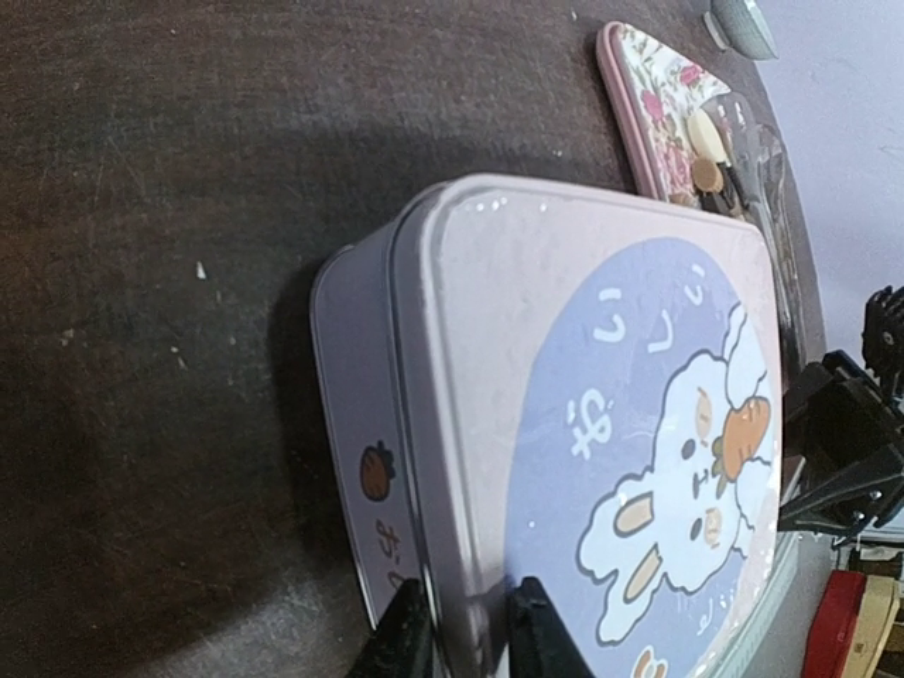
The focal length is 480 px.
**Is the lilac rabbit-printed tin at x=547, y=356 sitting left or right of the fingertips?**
right

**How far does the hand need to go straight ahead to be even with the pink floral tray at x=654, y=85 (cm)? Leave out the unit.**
24.6

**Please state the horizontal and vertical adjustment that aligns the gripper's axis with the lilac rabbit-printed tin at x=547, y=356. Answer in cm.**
1.6 to the right, 4.4 up

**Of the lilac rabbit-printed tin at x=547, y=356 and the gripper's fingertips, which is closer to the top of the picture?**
the lilac rabbit-printed tin at x=547, y=356

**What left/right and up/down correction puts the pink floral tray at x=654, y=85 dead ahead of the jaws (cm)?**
12.0 to the right, 13.8 up

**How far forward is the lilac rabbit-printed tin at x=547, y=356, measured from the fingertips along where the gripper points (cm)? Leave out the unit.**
2.9

